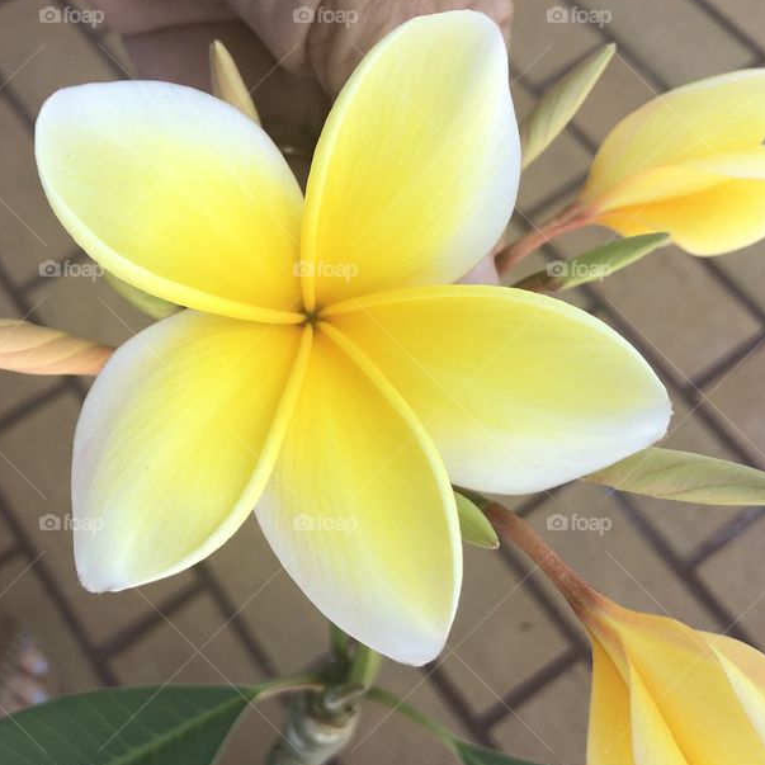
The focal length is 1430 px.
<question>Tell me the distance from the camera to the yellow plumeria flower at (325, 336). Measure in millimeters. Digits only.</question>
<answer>205</answer>
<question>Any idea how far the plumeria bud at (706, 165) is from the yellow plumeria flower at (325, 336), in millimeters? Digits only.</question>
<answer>71</answer>
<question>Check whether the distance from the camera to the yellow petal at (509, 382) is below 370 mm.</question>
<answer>yes</answer>
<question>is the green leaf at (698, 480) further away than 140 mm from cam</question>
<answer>yes</answer>
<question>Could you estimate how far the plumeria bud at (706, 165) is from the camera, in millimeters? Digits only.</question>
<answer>228</answer>
